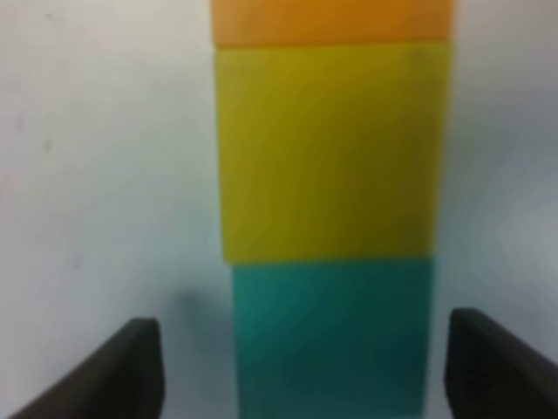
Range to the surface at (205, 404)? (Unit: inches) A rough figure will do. 6 in
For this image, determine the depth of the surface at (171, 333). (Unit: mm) 141 mm
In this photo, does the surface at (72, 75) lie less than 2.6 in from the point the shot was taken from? Nope
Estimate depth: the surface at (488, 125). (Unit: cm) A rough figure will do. 14 cm
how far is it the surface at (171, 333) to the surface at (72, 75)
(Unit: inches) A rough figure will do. 3 in
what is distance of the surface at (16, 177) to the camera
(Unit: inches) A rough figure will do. 5 in
